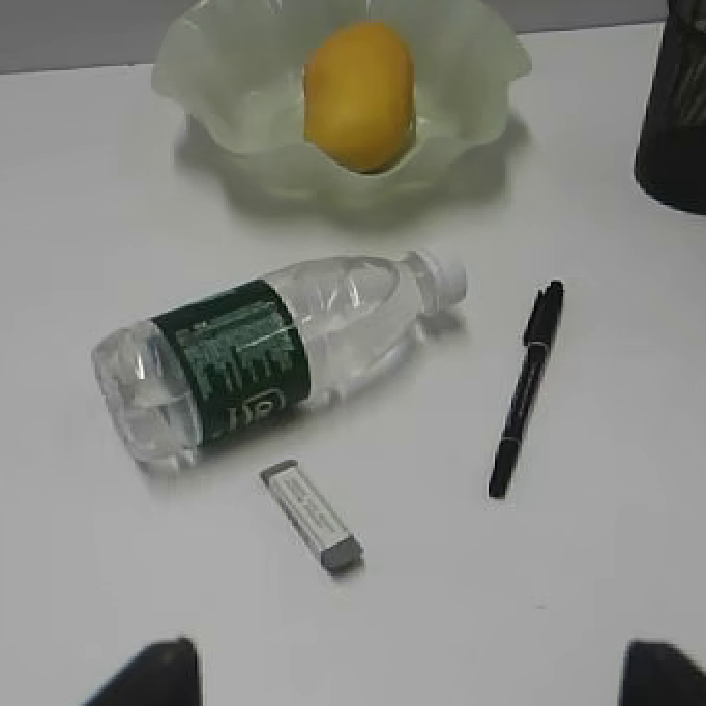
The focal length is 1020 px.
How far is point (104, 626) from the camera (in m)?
0.395
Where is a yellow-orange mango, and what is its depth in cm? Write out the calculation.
Position in the image: (357, 98)
Edge pixels: (305, 97), (413, 97)
Apparent span = 413 - 305 = 108 px
Real span ≈ 6.0 cm
Distance from the camera = focal length · real span / apparent span = 1020 · 6.0 / 108 = 56.7 cm
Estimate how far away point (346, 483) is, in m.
0.444
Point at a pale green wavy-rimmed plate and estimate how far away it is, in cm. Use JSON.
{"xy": [239, 75], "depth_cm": 62.3}
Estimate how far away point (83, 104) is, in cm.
64.6
